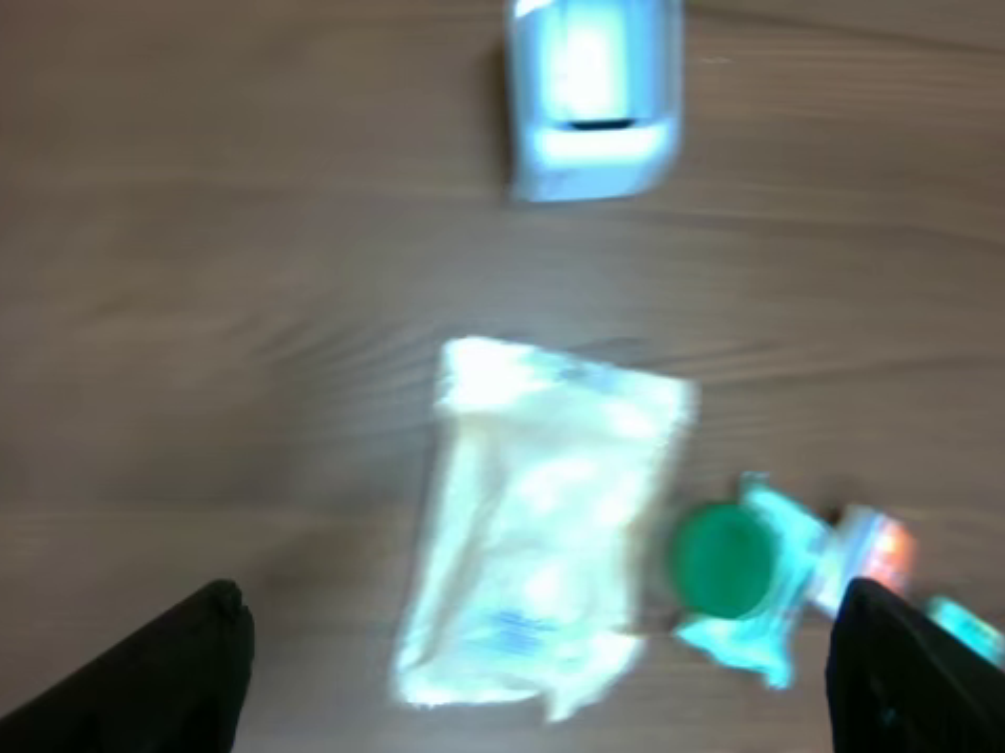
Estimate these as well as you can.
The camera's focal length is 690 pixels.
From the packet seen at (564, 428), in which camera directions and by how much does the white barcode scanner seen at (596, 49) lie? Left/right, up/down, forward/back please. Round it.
right: 2 centimetres / up: 23 centimetres / back: 3 centimetres
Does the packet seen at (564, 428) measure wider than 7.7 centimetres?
yes
